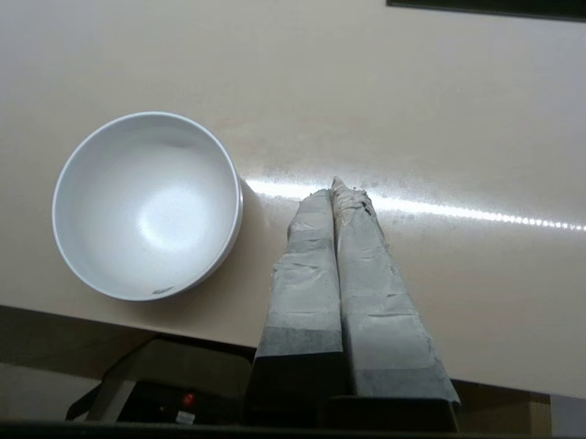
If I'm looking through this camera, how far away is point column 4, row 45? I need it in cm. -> It's about 34.0 cm away.
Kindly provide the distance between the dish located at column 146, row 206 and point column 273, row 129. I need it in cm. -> About 11.4 cm apart.
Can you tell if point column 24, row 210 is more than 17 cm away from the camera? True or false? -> true
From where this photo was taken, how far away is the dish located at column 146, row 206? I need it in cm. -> It's about 30.0 cm away.
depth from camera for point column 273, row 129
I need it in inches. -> Point column 273, row 129 sits about 12.2 in away.
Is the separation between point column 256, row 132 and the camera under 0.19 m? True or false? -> false
